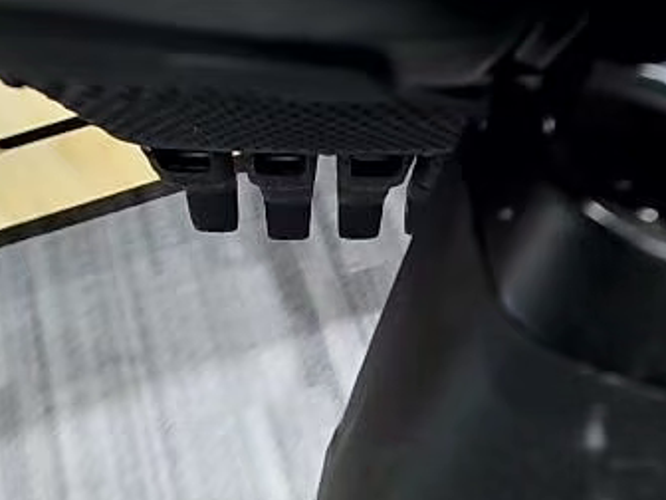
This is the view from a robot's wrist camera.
Which is the far one, point (217, 163) or point (306, 403)?

Point (306, 403).

point (193, 405) vs point (478, 80), which is further away

Point (193, 405).

Tell me if point (312, 334) is beyond 89cm from the camera.

No.

Hey, which is nearer the camera, point (234, 366) or point (405, 453)?

Point (405, 453).

Point (312, 334) to point (478, 80), how far?

Roughly 62.9cm.

